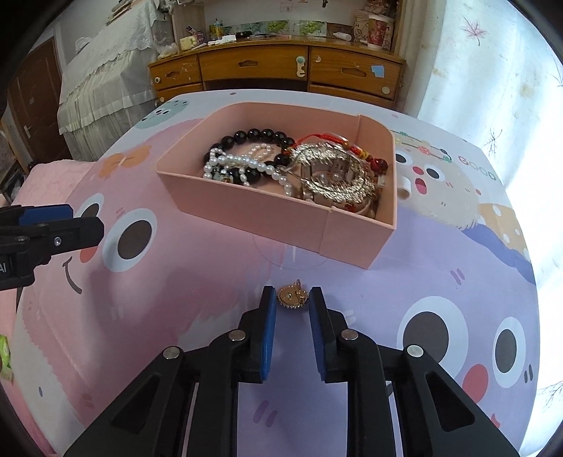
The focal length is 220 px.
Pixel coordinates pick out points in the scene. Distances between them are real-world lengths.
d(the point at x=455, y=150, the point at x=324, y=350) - 13.9 in
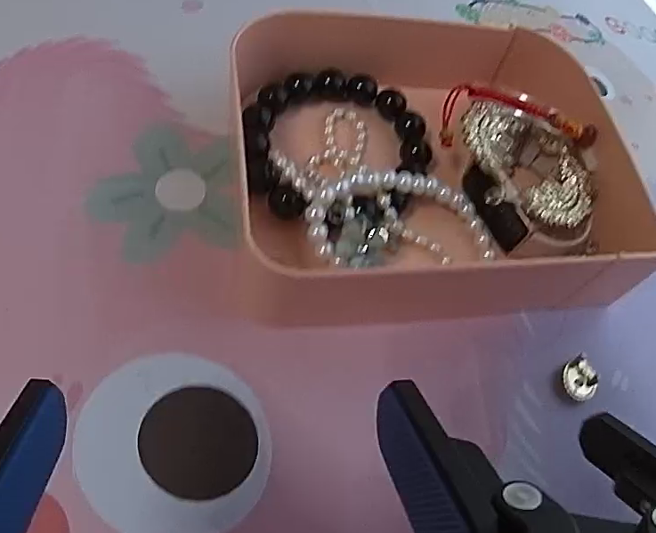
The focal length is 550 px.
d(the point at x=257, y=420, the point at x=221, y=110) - 5.7 in
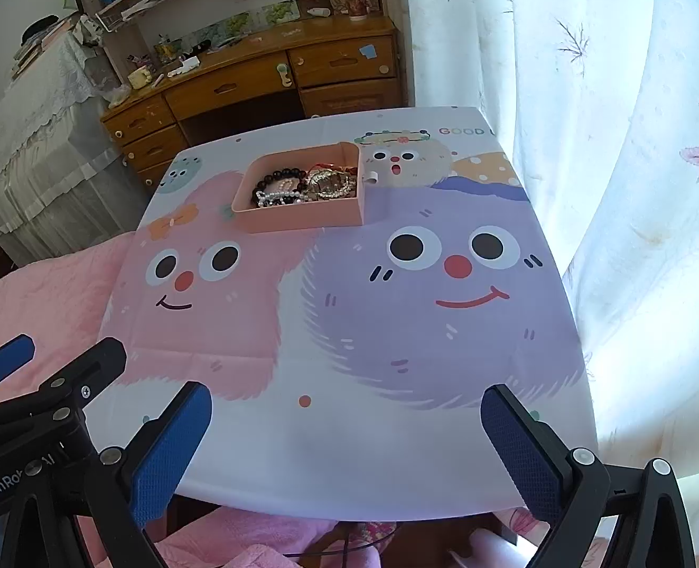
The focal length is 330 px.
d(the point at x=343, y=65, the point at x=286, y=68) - 7.3 in
